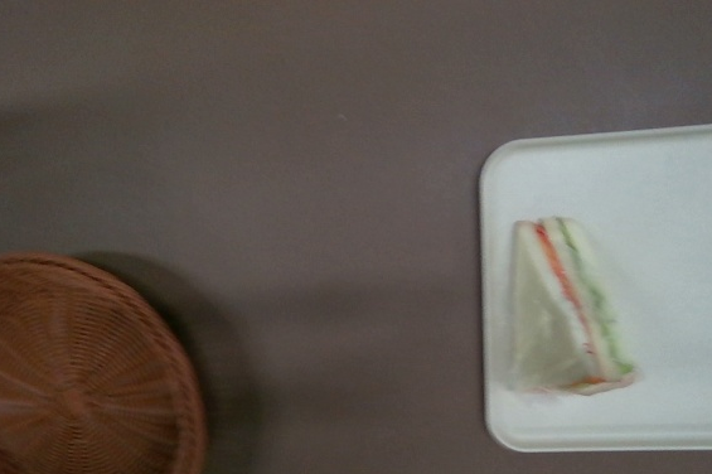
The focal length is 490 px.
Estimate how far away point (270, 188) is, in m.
0.431
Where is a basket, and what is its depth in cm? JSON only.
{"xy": [76, 398], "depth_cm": 47.5}
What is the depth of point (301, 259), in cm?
43.8
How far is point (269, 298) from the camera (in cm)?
44.7
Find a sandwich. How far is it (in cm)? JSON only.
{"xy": [565, 306], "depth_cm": 41.2}
